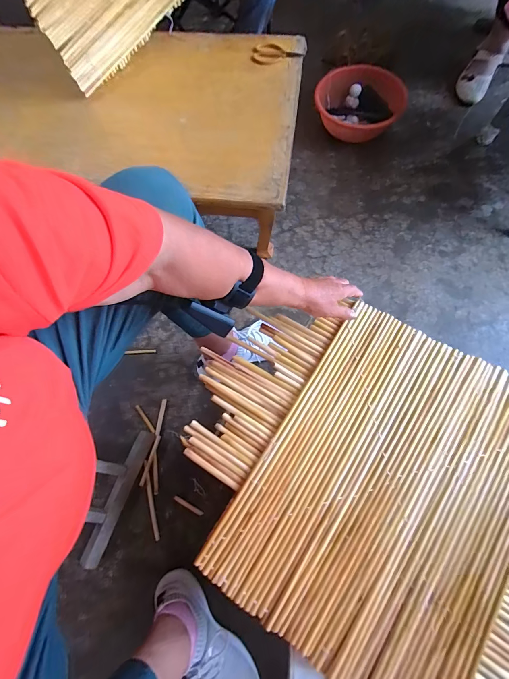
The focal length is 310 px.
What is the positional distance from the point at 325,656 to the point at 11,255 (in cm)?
53.4

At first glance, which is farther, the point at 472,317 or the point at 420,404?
the point at 472,317

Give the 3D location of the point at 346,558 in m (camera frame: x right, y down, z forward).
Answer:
(0.124, 0.296, 0.411)

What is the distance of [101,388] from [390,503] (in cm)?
69.3

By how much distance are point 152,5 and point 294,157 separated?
1.658 feet

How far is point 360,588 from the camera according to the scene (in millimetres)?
399

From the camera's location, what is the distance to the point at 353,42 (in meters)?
1.06

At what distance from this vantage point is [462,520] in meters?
0.41

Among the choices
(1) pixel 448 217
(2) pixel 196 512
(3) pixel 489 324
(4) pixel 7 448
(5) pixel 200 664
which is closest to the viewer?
(4) pixel 7 448

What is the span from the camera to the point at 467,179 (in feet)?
3.04

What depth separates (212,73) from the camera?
30.81 inches

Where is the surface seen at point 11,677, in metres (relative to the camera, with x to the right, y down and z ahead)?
(-0.166, 0.230, 0.208)

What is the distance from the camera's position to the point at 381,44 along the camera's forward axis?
41.13 inches

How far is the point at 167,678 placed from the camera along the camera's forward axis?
0.46 m

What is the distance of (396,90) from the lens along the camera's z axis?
908 millimetres

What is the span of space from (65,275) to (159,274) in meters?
0.11

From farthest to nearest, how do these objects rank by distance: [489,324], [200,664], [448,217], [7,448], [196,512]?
1. [448,217]
2. [489,324]
3. [196,512]
4. [200,664]
5. [7,448]

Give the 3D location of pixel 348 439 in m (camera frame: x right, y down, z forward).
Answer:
(0.143, 0.151, 0.462)

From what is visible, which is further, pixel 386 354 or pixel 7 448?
pixel 386 354

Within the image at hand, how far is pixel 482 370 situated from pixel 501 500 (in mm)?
184

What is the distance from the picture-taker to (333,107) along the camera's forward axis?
40.46 inches

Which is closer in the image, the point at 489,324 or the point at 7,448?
the point at 7,448

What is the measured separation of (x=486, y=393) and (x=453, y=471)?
0.439 ft
